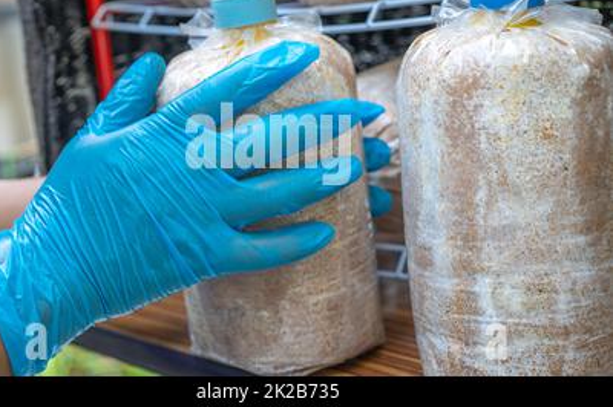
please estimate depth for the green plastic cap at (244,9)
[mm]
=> The depth is 651 millimetres.
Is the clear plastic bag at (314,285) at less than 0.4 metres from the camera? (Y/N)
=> N
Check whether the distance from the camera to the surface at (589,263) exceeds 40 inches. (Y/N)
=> N
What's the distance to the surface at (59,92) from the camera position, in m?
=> 0.833 metres, roughly.
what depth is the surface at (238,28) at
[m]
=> I'd estimate 0.660 metres.
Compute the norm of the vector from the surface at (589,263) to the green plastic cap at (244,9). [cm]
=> 21.1 centimetres or so.
